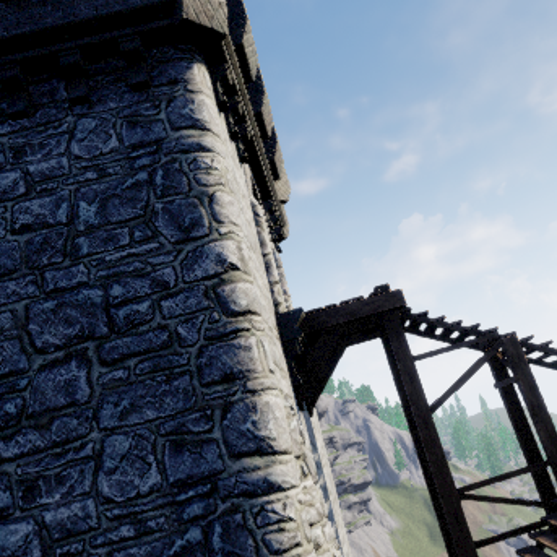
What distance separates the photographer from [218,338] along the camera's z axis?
7.28m

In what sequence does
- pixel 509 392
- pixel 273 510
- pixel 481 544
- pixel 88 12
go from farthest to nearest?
1. pixel 509 392
2. pixel 481 544
3. pixel 88 12
4. pixel 273 510

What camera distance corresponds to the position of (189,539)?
664cm

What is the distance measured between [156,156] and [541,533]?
9569 mm

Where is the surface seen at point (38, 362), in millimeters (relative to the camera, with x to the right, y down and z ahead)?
(-3162, 1058, 7526)

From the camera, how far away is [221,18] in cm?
883

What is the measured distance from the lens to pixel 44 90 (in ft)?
29.2

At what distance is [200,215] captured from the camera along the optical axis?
7.84 metres

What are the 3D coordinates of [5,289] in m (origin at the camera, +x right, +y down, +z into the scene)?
(-3.82, 0.09, 7.91)

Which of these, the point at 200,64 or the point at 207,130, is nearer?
the point at 207,130

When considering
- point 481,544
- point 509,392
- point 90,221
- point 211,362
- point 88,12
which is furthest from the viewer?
point 509,392

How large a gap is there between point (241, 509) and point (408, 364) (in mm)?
5559

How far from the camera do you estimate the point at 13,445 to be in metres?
7.26

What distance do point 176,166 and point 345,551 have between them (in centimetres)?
961

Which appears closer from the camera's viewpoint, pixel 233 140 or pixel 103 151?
pixel 103 151

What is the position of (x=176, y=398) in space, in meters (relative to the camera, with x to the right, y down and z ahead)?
(-1.28, 1.49, 7.13)

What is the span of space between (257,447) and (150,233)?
338cm

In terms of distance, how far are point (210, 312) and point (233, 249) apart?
3.24 feet

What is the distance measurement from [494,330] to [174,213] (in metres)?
7.30

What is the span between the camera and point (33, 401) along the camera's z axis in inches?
291

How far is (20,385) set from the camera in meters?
7.47

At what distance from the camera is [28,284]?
788 cm

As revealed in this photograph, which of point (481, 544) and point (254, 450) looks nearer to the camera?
point (254, 450)
